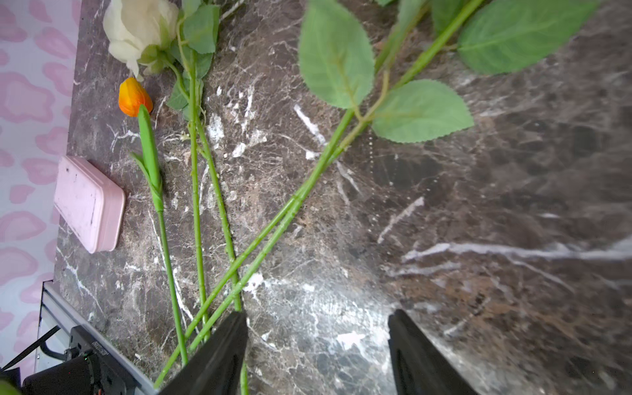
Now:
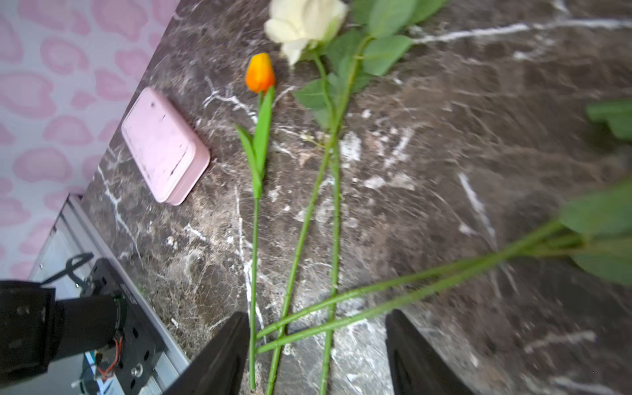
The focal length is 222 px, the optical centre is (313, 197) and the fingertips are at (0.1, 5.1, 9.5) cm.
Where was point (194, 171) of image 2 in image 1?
[112, 212]
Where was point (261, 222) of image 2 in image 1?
[172, 231]
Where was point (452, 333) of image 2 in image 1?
[324, 256]
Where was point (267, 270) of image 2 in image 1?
[186, 273]
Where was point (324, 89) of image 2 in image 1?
[181, 86]
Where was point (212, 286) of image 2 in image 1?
[154, 309]
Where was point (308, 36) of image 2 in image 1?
[145, 44]
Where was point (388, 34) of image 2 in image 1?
[195, 9]
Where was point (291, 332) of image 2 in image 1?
[214, 318]
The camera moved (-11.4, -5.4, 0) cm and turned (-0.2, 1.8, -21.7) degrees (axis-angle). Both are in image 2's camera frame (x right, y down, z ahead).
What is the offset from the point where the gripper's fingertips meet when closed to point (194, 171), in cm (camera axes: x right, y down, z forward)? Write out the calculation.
In image 1: (112, 212)
Lens distortion: small
Corrected for the turn = (112, 212) rotated by (0.2, -1.8, 21.7) degrees = (108, 133)
Disparity in x = 108 - 194 = -86 px
Pixels from centre = 108 - 313 = -205 px
Depth = (focal length * move right - pixels from centre * move ahead) / disparity = (222 * (-11.4) - (-205) * 0) / (-86) = (-2530.8 - 0) / (-86) = -2530.8 / (-86) = 29.4 cm
Right of the camera ≈ -15.9 cm
Down from the camera ≈ -3.3 cm
From the fingertips = (right, down, depth) - fingertips = (-15.9, -3.3, 29.4) - (0.1, 5.1, 9.5) = (-16.0, -8.4, 19.9) cm
Between the fingers? no
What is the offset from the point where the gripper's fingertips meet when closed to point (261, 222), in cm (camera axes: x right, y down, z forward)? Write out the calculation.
In image 1: (172, 231)
Lens distortion: small
Corrected for the turn = (172, 231) rotated by (0.2, -1.8, 21.7) degrees = (160, 174)
Disparity in x = 160 - 261 = -101 px
Pixels from centre = 160 - 313 = -153 px
Depth = (focal length * move right - pixels from centre * move ahead) / disparity = (222 * (-11.4) - (-153) * 0) / (-101) = (-2530.8 - 0) / (-101) = -2530.8 / (-101) = 25.1 cm
Right of the camera ≈ -5.9 cm
Down from the camera ≈ 2.5 cm
From the fingertips = (right, down, depth) - fingertips = (-5.9, 2.5, 25.1) - (0.1, 5.1, 9.5) = (-6.0, -2.6, 15.6) cm
Between the fingers? no
